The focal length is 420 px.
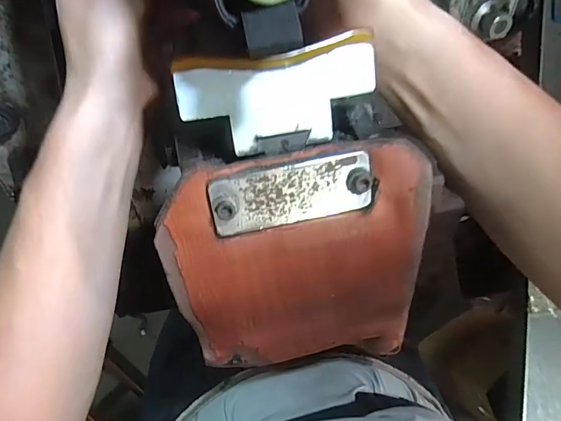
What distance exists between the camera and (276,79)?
8.58 inches

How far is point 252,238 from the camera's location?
0.738 ft

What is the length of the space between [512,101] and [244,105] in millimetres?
148

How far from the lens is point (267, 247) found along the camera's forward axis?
0.229m

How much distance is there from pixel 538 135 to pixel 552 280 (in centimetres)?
9.2

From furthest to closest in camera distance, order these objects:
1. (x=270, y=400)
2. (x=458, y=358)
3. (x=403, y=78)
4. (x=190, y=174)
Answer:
(x=458, y=358) > (x=270, y=400) > (x=403, y=78) > (x=190, y=174)

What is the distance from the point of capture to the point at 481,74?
0.826 feet

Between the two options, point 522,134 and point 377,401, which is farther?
point 377,401

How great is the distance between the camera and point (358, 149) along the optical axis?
0.224 meters

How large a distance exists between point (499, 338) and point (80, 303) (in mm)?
1389

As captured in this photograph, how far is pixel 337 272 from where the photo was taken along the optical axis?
9.77 inches

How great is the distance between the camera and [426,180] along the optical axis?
22.9 centimetres

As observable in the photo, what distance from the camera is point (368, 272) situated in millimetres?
256

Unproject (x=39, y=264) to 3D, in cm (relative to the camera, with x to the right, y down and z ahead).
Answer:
(-13.6, 3.1, 22.7)

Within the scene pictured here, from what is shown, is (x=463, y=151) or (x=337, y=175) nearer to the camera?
(x=337, y=175)

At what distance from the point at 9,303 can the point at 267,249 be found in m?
0.147

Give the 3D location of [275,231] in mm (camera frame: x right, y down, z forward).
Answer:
(-3, 12, 227)

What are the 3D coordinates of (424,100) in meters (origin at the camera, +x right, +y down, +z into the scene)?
(0.085, -0.065, 0.270)

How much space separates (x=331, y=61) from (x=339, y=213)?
0.076 m

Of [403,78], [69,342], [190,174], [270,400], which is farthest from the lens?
[270,400]

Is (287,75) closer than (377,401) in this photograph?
Yes

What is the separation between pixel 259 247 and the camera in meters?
0.228

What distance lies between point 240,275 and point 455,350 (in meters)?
1.389
